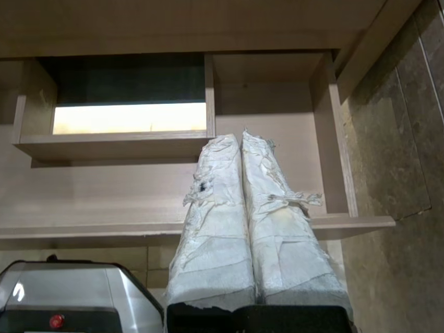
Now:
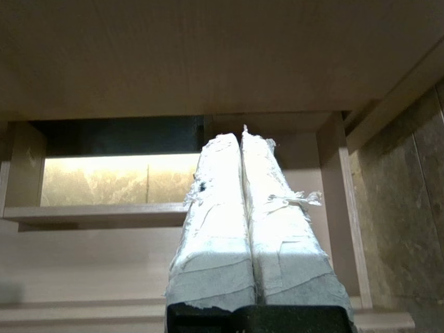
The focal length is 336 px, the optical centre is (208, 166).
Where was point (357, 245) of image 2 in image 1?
[345, 167]
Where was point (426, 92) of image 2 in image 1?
[405, 24]
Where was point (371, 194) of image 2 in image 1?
[360, 136]
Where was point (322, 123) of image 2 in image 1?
[313, 67]
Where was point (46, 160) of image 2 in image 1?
[57, 107]
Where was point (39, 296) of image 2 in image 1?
[51, 224]
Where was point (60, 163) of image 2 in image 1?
[70, 109]
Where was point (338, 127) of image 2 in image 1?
[329, 70]
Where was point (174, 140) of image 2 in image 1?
[176, 88]
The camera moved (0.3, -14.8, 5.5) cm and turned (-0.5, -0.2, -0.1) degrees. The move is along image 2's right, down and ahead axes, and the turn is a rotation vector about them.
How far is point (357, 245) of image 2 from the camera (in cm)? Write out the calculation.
In image 1: (345, 167)
Lens distortion: small
Corrected for the turn = (345, 167) rotated by (0.5, 0.2, 0.1) degrees = (346, 164)
Parallax in y = 164 - 245 = -81 px
Pixels from centre = 164 - 166 = -2 px
Depth = (focal length × move down - pixels from centre × move ahead) / parallax = (336 × (-14.8) - (-2) × 5.5) / (-81) = (-4972.8 - (-11)) / (-81) = -4961.8 / (-81) = 61.3 cm
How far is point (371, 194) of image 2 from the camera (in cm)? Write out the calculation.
In image 1: (360, 136)
Lens distortion: small
Corrected for the turn = (360, 136) rotated by (0.5, 0.2, 0.1) degrees = (362, 133)
Parallax in y = 133 - 194 = -61 px
Pixels from centre = 133 - 166 = -33 px
Depth = (focal length × move down - pixels from centre × move ahead) / parallax = (336 × (-14.8) - (-33) × 5.5) / (-61) = (-4972.8 - (-181.5)) / (-61) = -4791.3 / (-61) = 78.5 cm
